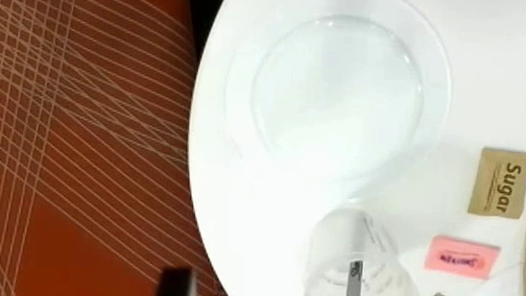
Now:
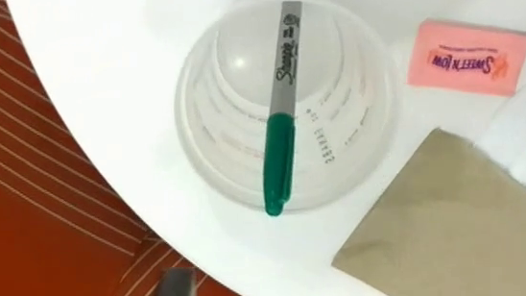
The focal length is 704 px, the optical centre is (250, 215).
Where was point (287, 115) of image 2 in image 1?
out of view
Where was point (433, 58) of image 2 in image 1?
[440, 255]
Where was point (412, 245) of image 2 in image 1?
out of view
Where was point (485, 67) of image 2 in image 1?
[471, 263]
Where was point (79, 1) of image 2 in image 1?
[235, 206]
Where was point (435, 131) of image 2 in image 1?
[437, 294]
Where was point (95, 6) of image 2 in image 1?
[244, 209]
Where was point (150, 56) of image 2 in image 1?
[271, 238]
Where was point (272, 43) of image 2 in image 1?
[345, 240]
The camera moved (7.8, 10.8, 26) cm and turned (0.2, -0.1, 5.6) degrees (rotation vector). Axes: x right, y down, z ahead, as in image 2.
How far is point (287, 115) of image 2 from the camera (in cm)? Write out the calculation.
Match in image 1: out of view, so can't triangulate
Estimated depth ~ 31.4 cm
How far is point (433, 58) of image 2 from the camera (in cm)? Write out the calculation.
Match in image 1: (440, 255)
Lens distortion: small
With the camera's turn undone = (440, 255) rotated by (-0.2, 0.1, -5.6) degrees = (444, 239)
Parallax in y = 239 - 58 = 181 px
Pixels from centre = 239 - 215 = 24 px
Depth = (focal length * move down - pixels from centre * move ahead) / parallax = (704 * 10.8 - 24 * 26) / 181 = (7603.2 - 624) / 181 = 6979.2 / 181 = 38.6 cm
